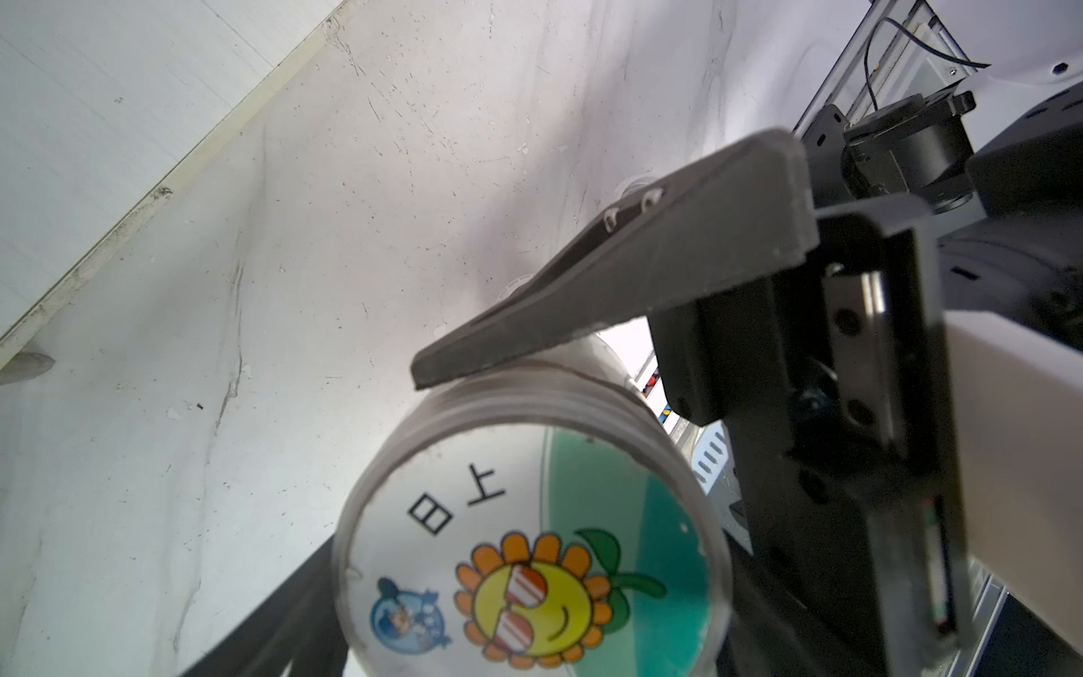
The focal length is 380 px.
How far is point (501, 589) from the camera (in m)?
0.078
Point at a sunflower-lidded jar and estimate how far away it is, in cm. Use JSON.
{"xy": [532, 541], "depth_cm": 7.6}
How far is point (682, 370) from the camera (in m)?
0.122
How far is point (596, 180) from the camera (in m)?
0.364
